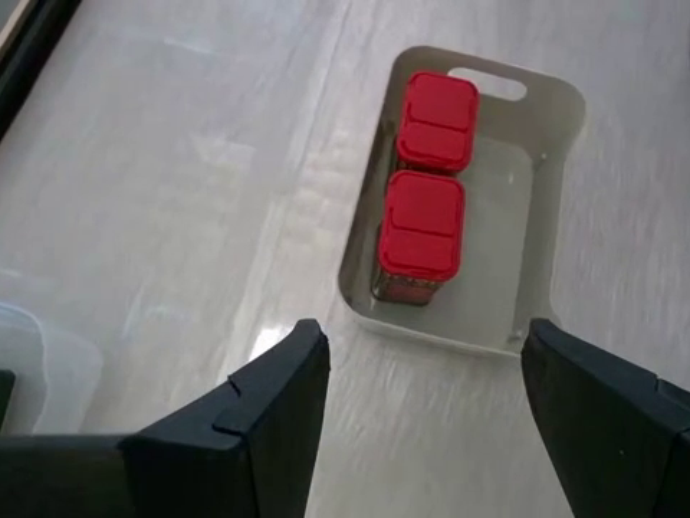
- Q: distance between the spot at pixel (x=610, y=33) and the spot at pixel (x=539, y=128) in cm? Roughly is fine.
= 17
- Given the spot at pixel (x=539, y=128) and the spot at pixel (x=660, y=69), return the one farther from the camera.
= spot at pixel (x=660, y=69)
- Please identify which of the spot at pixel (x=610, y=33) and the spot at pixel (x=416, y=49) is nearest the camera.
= spot at pixel (x=416, y=49)
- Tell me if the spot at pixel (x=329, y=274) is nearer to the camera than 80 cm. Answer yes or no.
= yes
